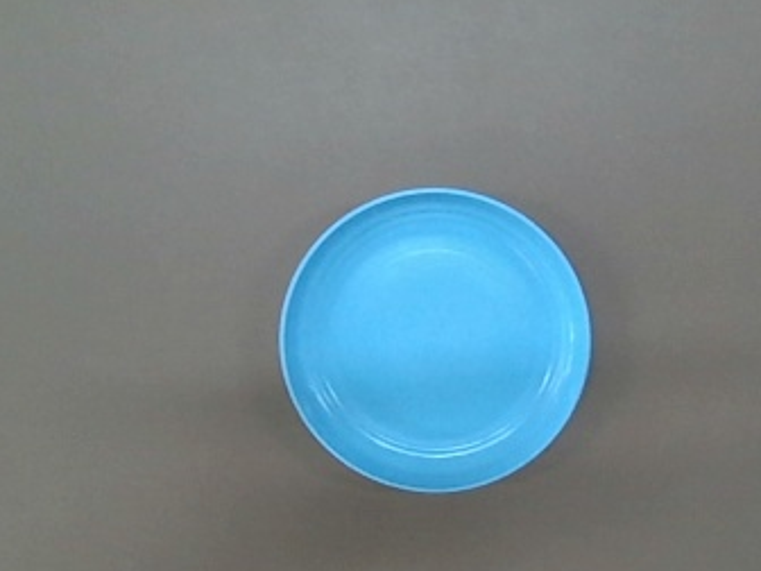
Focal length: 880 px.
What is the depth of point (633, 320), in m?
0.582
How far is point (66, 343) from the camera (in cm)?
58.9
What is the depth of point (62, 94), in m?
0.558
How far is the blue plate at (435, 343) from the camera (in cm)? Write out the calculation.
Actual span ≈ 20.0 cm
Edge pixels: (279, 341), (592, 341)
Span in pixels = 592 − 279 = 313 px
Distance from the camera = focal length × actual span / span in pixels = 880 × 20.0 / 313 = 56.2 cm
